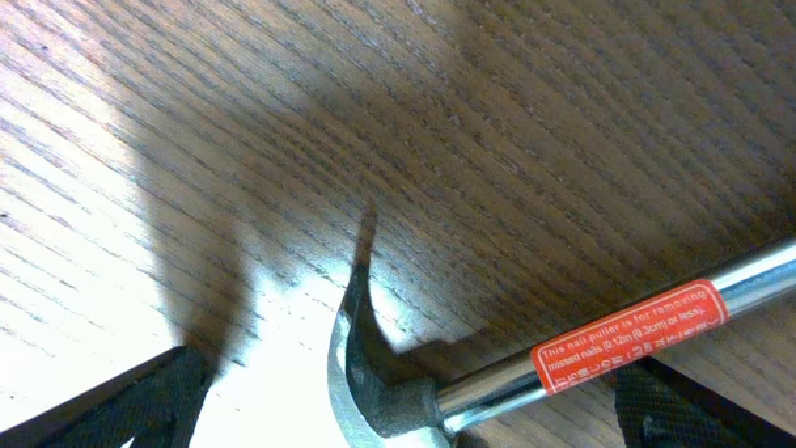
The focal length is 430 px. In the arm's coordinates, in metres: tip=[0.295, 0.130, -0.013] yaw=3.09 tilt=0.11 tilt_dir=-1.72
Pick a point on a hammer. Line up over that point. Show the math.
Hammer: pixel (402, 419)
Spot straight below the gripper: (406, 374)
Error right in the image: about 0.000 m
Error up in the image: about -0.003 m
Image right, in the arm's axes = (cos(yaw), sin(yaw)) = (cos(3.09), sin(3.09)) = (-0.999, 0.052)
Image up, in the arm's axes = (-sin(yaw), cos(yaw)) = (-0.052, -0.999)
Move = error right * image right + error up * image up = 0.000 * (-0.999, 0.052) + (-0.003) * (-0.052, -0.999) = (0.000, 0.003) m
Goal = tip + move = (0.295, 0.130) + (0.000, 0.003) = (0.295, 0.133) m
Distance to move = sqrt(0.000^2 + 0.003^2) = 0.003 m
Lined up already (within 0.02 m)? 0.003 < 0.02, so yes
